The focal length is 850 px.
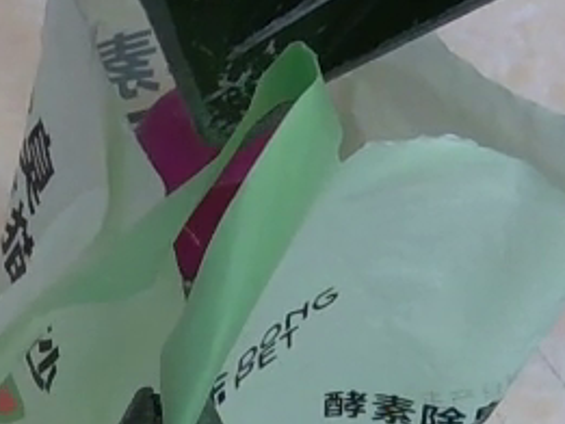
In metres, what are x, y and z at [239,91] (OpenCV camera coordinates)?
(-0.009, -0.024, 0.173)

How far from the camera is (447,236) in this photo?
0.202 metres

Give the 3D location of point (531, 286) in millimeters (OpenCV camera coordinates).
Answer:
(59, 19, 212)

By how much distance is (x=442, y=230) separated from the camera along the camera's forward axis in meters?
0.200

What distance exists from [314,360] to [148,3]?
106 millimetres

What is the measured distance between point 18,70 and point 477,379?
0.323 metres

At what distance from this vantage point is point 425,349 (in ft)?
0.716

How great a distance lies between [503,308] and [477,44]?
280 mm

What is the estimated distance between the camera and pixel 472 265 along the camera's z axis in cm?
20.8

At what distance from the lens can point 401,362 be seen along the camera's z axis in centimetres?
22.0

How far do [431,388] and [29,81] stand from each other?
12.21 inches

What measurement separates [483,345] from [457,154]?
5.7cm

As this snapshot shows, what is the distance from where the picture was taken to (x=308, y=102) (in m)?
0.139

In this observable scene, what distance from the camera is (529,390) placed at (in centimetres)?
42.0

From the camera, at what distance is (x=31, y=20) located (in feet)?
1.518

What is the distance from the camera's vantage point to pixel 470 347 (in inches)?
8.64

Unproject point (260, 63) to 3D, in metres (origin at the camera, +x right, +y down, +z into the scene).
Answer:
(-0.005, -0.028, 0.167)
